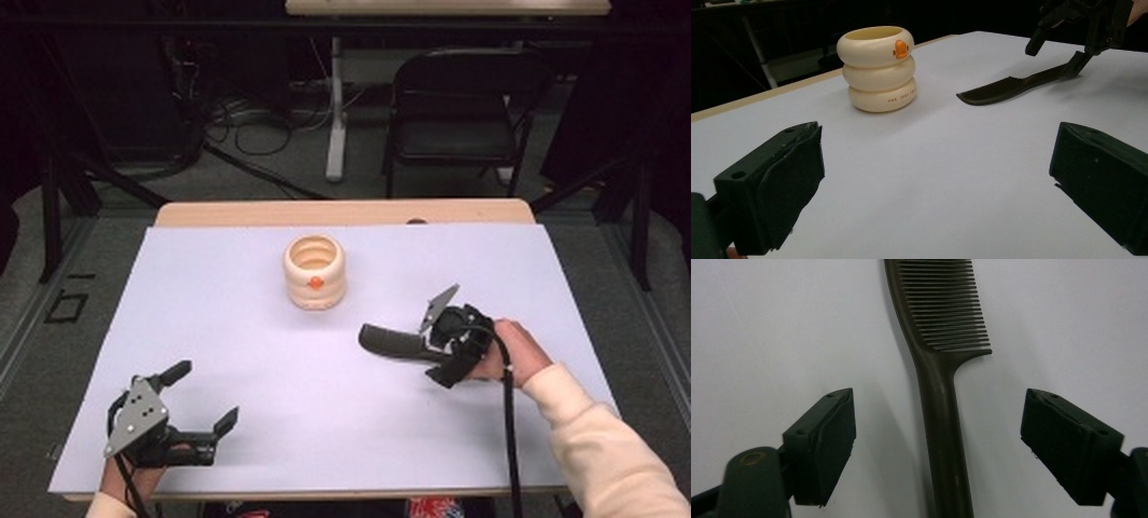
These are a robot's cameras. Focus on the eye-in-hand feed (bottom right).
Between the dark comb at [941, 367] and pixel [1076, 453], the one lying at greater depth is the dark comb at [941, 367].
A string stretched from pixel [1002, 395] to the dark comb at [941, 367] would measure 4.6 cm.
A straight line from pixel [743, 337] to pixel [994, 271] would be 14.7 cm long.
